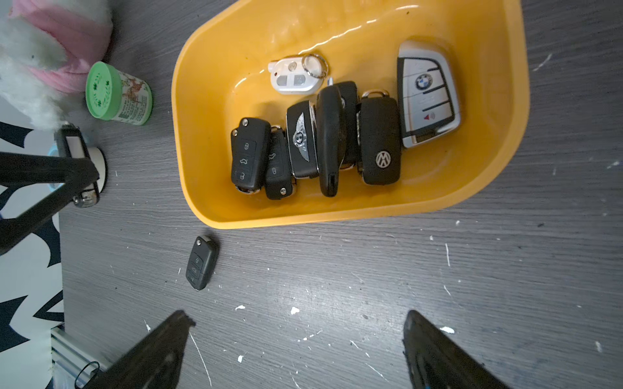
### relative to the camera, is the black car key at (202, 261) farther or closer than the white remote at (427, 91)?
Farther.

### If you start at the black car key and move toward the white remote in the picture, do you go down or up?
Up.

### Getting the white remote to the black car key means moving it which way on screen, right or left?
Left.

